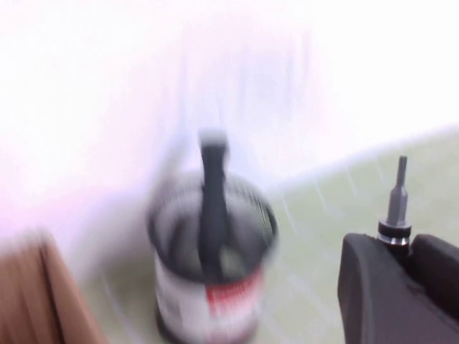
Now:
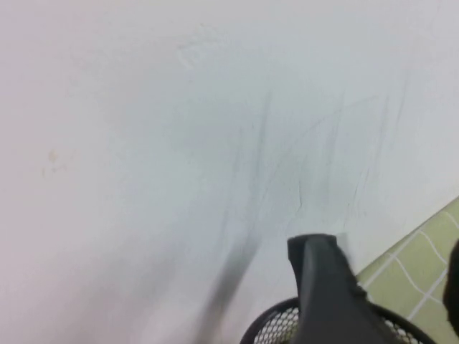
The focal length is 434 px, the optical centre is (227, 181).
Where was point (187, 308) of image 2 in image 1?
[142, 196]
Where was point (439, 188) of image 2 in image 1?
[361, 150]
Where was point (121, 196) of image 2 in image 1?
[97, 119]
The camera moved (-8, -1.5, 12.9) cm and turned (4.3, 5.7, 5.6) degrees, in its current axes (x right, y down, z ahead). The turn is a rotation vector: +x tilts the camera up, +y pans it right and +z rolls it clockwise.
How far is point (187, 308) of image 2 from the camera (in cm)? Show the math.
Match in image 1: (142, 196)
Lens distortion: small
Without the rotation = (142, 196) rotated by (-4.3, -5.7, -5.6) degrees = (99, 240)
Shift in x = 99 - 187 = -88 px
Pixels from centre = 99 - 227 = -128 px
Depth = (focal length · move right - pixels from centre · move ahead) / shift = (434 · (-8) - (-128) · 12.9) / (-88) = (-3472 - (-1651.2)) / (-88) = -1820.8 / (-88) = 20.7 cm
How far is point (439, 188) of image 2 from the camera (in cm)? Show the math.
Match in image 1: (361, 150)
Lens distortion: small
Without the rotation = (361, 150) rotated by (-4.3, -5.7, -5.6) degrees = (313, 172)
Shift in x = 313 - 439 = -126 px
Pixels from centre = 313 - 227 = 86 px
Depth = (focal length · move right - pixels from centre · move ahead) / shift = (434 · (-8) - 86 · 12.9) / (-126) = (-3472 - 1109.4) / (-126) = -4581.4 / (-126) = 36.4 cm
